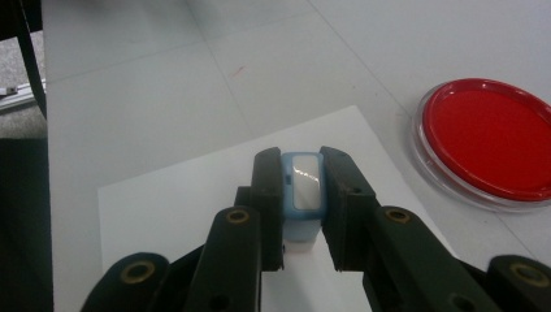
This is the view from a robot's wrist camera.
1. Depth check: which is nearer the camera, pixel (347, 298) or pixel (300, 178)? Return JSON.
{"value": "pixel (300, 178)"}
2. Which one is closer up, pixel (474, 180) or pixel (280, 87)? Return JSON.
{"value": "pixel (474, 180)"}
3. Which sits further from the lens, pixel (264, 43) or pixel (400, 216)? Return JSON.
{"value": "pixel (264, 43)"}
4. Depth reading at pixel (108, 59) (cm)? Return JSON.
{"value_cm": 19}
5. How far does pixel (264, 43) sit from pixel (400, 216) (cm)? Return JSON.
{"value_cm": 17}
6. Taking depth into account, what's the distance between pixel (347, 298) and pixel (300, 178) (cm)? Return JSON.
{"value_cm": 6}
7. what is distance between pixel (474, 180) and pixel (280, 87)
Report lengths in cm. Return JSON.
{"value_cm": 12}
